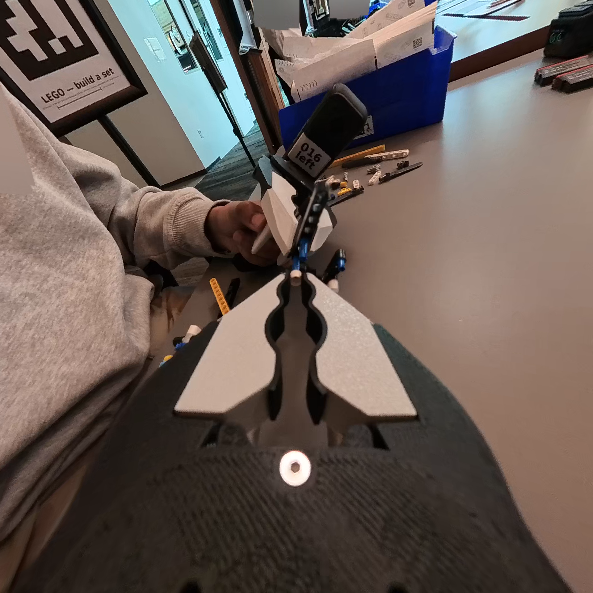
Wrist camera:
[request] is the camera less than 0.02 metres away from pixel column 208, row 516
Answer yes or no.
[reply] no
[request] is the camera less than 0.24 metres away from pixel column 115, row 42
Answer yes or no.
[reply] no
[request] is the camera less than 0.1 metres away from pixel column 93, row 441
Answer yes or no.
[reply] no
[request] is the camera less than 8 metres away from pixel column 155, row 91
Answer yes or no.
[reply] yes
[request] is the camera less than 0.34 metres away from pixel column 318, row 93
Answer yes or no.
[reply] no
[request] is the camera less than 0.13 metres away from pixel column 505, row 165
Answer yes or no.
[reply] no
